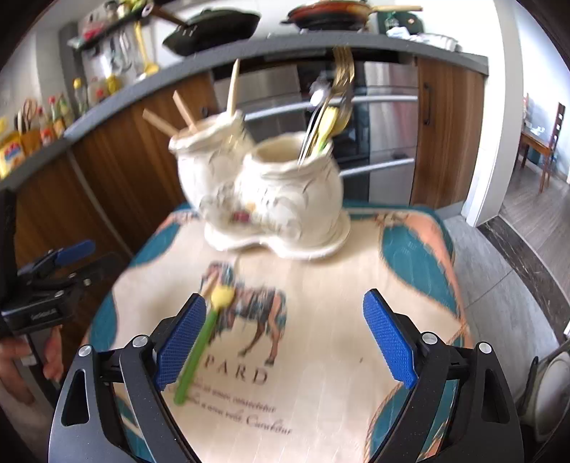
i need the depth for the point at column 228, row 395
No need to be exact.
14 cm
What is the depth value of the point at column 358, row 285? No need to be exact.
20 cm
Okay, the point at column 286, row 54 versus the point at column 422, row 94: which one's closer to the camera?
the point at column 286, row 54
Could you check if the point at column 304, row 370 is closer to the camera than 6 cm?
no
